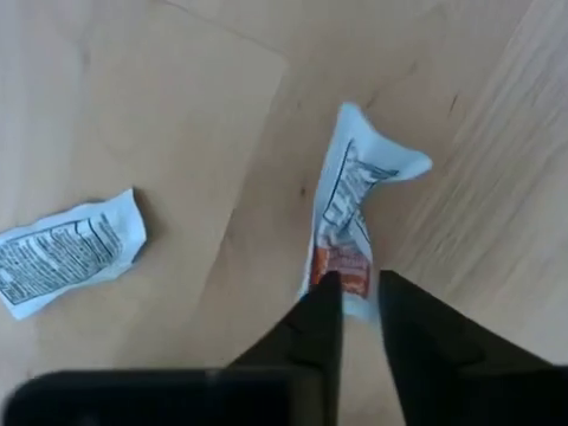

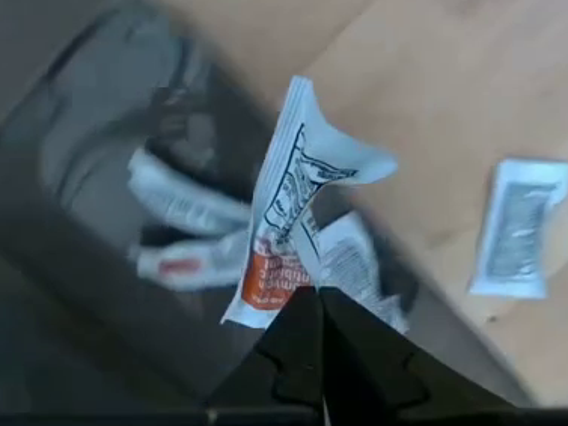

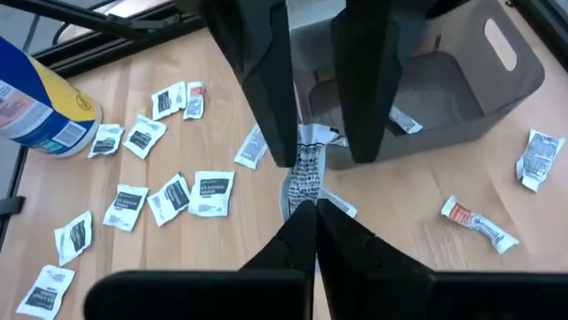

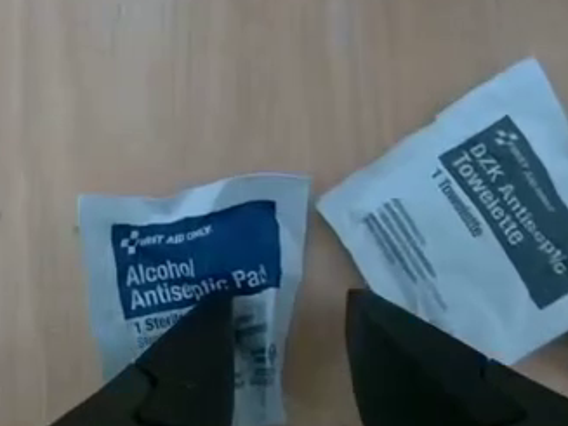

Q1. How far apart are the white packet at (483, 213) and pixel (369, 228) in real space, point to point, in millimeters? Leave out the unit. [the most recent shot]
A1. 23

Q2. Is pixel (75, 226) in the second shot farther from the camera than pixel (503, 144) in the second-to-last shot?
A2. no

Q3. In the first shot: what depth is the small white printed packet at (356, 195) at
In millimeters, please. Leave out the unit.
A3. 100

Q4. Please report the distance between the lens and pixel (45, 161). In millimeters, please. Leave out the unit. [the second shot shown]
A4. 183

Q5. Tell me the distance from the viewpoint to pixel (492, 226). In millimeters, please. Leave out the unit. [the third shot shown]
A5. 251

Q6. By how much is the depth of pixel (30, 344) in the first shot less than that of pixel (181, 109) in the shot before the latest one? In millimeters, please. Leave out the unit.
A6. 267

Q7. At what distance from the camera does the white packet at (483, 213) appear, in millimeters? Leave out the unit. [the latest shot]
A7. 116

